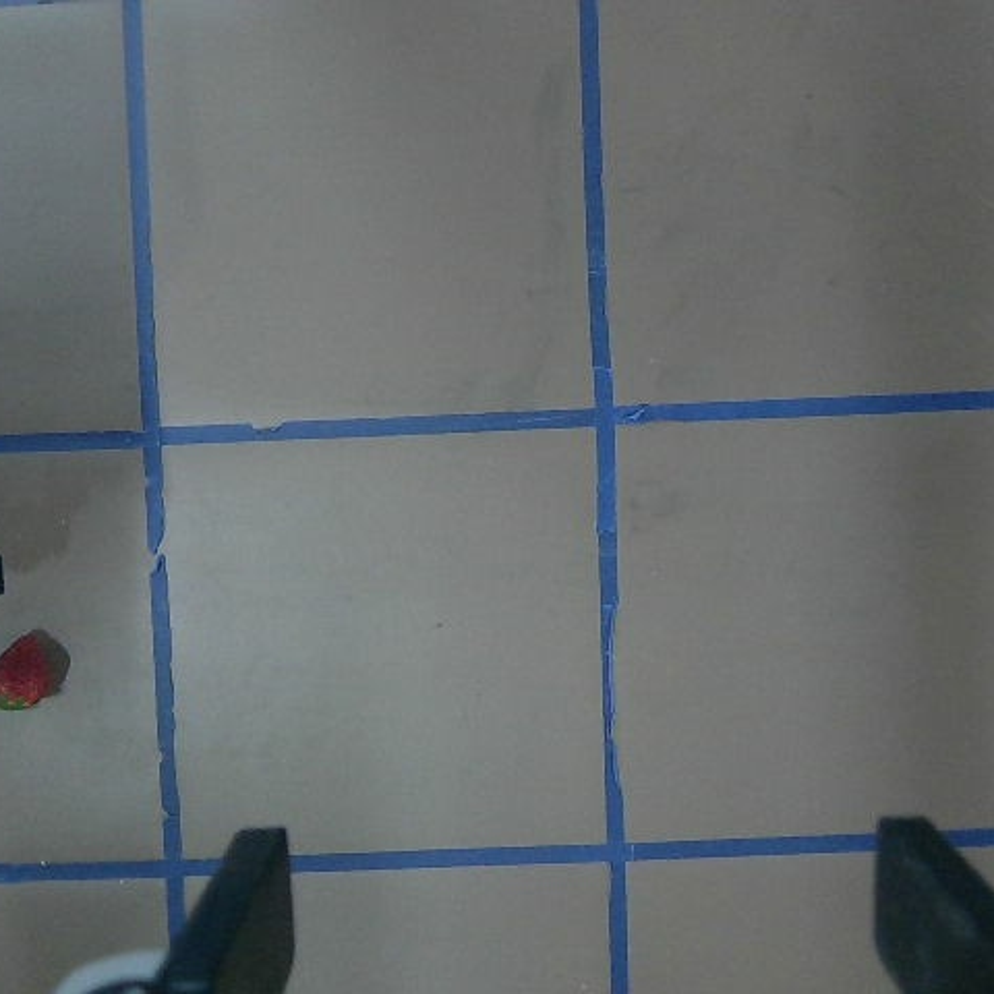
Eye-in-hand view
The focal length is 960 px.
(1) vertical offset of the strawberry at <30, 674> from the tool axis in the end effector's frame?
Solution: 6.9 cm down.
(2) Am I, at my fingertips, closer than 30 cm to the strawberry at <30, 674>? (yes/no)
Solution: No.
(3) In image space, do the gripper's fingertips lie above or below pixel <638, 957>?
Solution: Above.
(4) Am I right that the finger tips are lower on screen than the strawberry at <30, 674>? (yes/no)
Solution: Yes.
